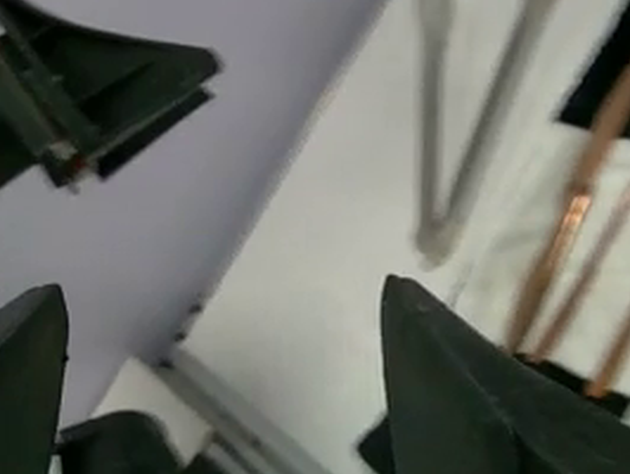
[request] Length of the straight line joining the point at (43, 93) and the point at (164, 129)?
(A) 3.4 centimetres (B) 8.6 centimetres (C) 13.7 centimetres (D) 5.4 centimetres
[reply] B
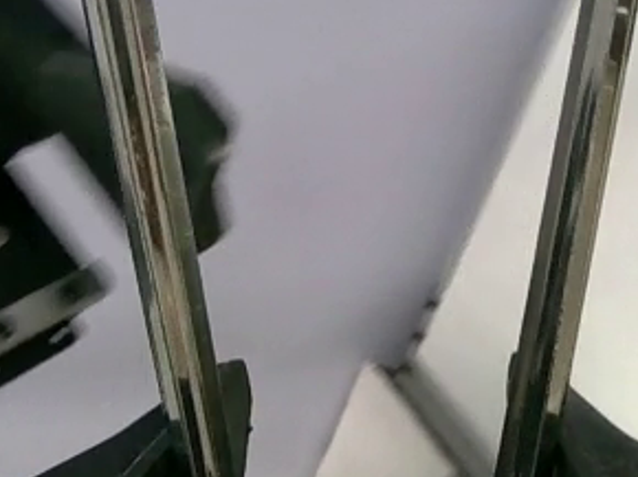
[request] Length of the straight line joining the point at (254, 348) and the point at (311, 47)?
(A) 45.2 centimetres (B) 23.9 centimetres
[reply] B
